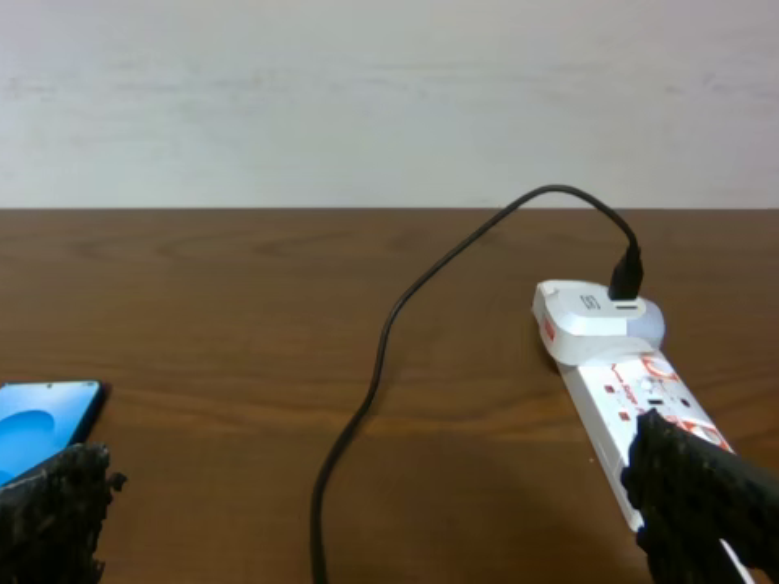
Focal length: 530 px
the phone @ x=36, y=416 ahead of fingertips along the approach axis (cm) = 19.3
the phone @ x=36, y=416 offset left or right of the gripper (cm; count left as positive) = 19.7
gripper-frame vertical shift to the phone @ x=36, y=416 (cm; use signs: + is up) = -13.8
